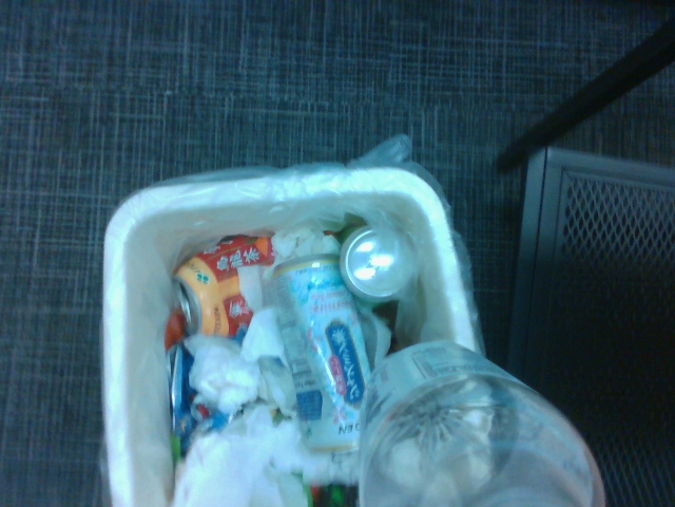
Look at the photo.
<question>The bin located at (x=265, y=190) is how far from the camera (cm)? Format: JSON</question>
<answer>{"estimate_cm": 43}</answer>
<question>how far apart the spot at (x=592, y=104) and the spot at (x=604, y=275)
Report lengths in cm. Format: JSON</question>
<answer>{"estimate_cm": 19}</answer>
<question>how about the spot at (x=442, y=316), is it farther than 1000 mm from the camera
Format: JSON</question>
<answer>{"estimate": false}</answer>
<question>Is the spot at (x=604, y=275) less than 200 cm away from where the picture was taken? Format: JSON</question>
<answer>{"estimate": true}</answer>
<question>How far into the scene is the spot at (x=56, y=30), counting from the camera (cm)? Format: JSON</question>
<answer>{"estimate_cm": 83}</answer>
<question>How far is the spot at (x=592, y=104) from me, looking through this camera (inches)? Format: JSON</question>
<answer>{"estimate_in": 25}</answer>
